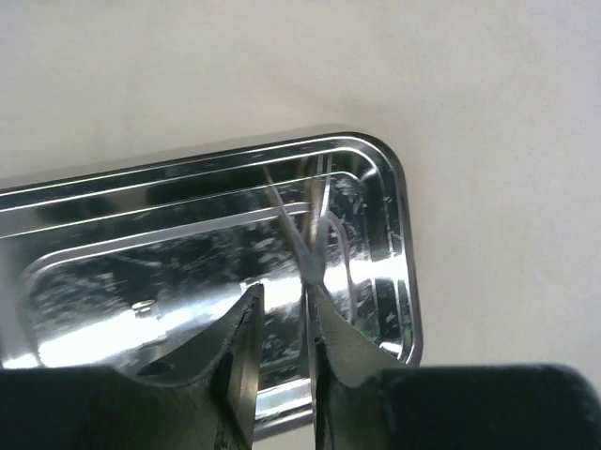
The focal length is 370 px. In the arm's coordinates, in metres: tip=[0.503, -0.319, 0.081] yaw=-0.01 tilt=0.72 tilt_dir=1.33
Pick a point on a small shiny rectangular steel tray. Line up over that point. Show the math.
Small shiny rectangular steel tray: pixel (167, 239)
Going straight down, the gripper lands at: (269, 256)
Gap right in the image ≈ -0.053 m
Gap up in the image ≈ 0.011 m
Image right, in the arm's axes = (cos(yaw), sin(yaw)) = (cos(-0.01), sin(-0.01)) = (1.000, -0.010)
Image up, in the arm's axes = (-sin(yaw), cos(yaw)) = (0.010, 1.000)
Move = gap right * image right + gap up * image up = -0.053 * (1.000, -0.010) + 0.011 * (0.010, 1.000) = (-0.053, 0.012) m
Goal = tip + move = (0.503, -0.319) + (-0.053, 0.012) = (0.450, -0.307) m
Distance to move = sqrt((-0.053)^2 + 0.012^2) = 0.054 m
Lined up before moving (within 0.02 m)? 0.054 >= 0.02, so no
